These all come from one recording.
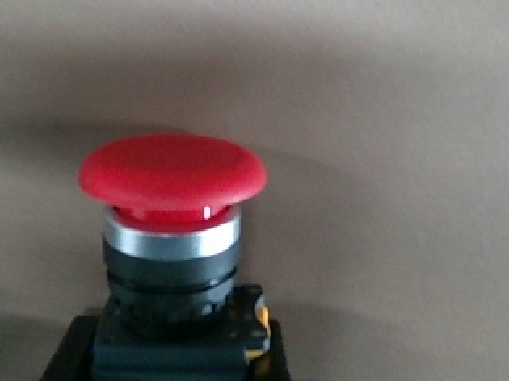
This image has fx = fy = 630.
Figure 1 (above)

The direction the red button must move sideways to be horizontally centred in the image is right.
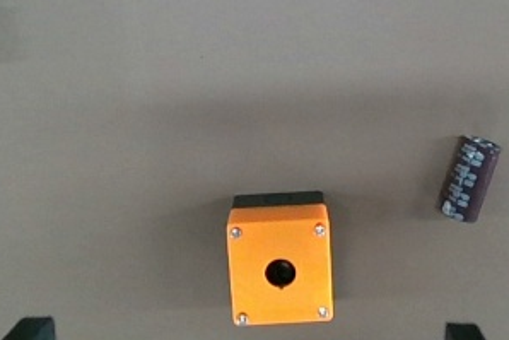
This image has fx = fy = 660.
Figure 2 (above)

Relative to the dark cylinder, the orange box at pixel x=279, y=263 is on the left in the image.
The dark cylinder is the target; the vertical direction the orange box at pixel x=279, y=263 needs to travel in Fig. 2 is up.
